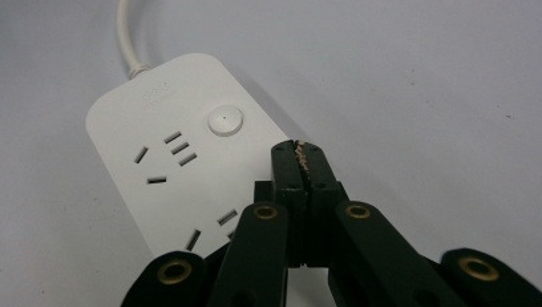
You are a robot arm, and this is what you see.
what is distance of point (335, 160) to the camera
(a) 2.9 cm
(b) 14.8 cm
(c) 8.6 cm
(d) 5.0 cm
b
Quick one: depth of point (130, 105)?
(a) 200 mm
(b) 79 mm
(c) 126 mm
c
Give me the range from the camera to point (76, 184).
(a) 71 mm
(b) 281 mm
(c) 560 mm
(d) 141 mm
d
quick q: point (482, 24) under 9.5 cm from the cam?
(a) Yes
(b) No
b
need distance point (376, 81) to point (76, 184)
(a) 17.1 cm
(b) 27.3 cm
a
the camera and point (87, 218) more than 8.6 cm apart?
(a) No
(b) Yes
b
